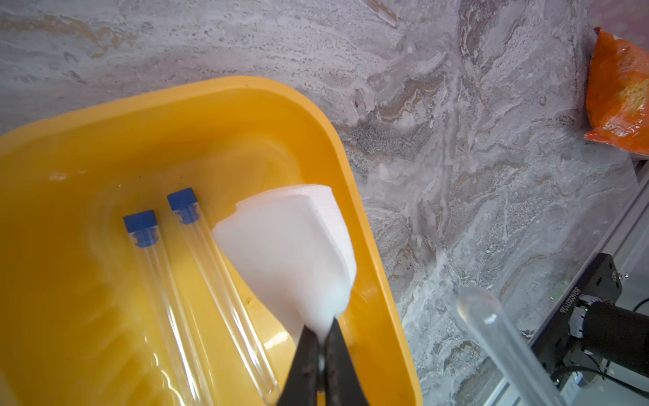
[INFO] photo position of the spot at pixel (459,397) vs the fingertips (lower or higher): lower
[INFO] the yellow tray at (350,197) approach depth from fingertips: 5.3cm
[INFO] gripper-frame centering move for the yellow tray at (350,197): 1.6cm to the right and 3.1cm up
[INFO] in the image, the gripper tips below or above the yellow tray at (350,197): below
